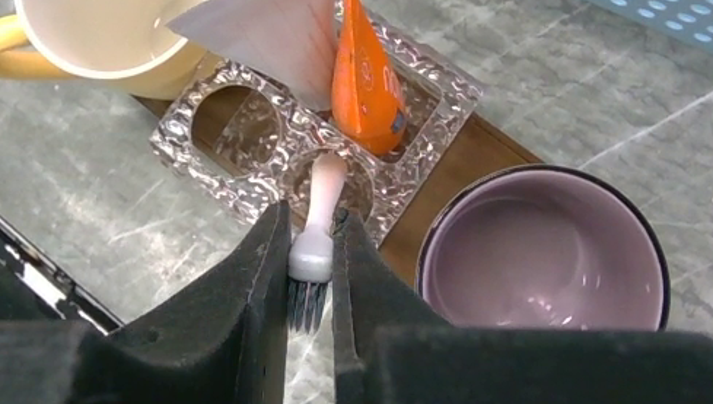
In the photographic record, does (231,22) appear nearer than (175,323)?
No

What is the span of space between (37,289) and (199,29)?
25.9 centimetres

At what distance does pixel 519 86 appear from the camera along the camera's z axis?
13.54 inches

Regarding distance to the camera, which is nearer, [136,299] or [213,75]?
[213,75]

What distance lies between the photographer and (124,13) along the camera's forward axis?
0.296 m

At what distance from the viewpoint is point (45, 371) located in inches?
1.33

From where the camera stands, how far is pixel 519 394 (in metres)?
0.033

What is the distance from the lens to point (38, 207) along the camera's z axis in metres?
0.369

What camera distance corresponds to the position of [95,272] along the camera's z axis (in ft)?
1.199

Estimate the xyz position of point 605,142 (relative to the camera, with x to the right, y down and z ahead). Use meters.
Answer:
(0.133, -0.033, 0.340)

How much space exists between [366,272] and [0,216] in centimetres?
34.3

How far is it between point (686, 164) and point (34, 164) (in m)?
0.367

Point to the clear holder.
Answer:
(438,108)

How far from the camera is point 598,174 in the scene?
1.118 feet

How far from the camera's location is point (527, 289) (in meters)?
0.314

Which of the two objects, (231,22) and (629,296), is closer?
(231,22)

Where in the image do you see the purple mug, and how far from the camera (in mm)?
(543,247), 307 mm

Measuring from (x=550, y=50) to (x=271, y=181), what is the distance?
0.603 feet

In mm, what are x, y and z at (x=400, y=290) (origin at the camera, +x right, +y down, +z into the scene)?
(6, 13, 95)
